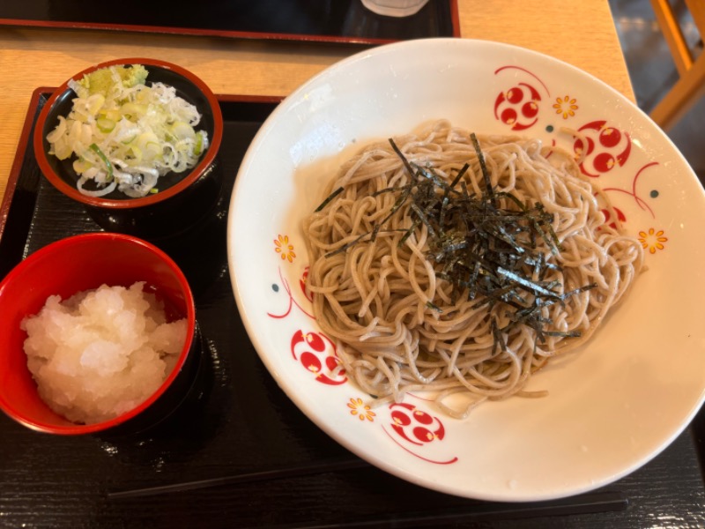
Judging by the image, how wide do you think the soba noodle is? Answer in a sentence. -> The estimated width of the soba noodle is 160 millimetres.
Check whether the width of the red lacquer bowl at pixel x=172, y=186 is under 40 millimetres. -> No
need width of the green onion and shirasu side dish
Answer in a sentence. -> The estimated width of the green onion and shirasu side dish is 77 millimetres.
